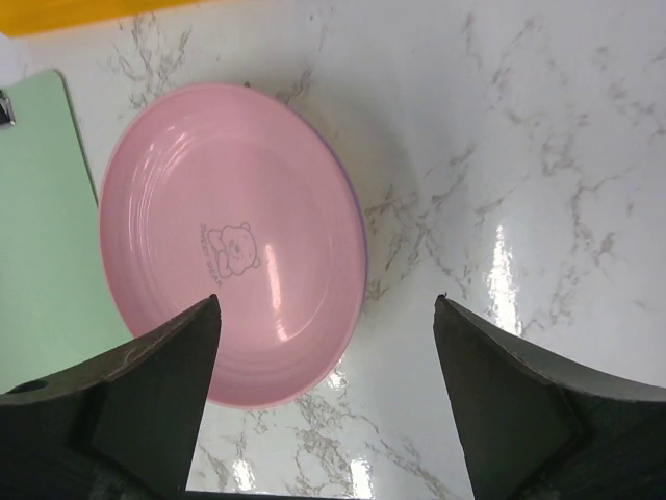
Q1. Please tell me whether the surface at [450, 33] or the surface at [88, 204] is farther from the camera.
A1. surface at [88, 204]

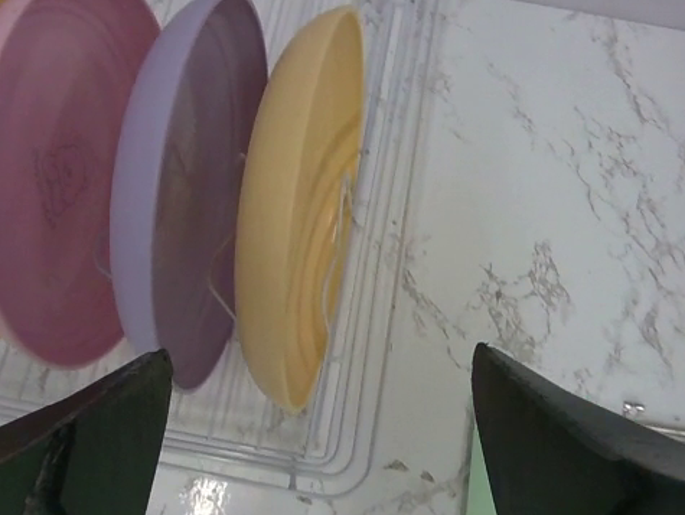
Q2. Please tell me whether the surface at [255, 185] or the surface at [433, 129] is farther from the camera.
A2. surface at [433, 129]

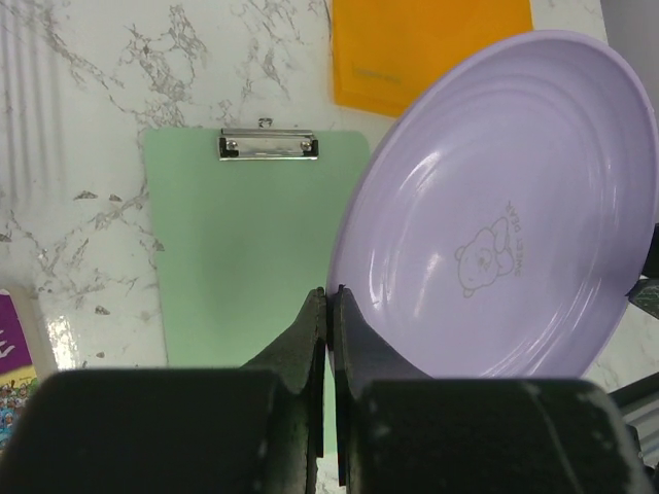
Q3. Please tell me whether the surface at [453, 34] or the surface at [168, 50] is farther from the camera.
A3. surface at [453, 34]

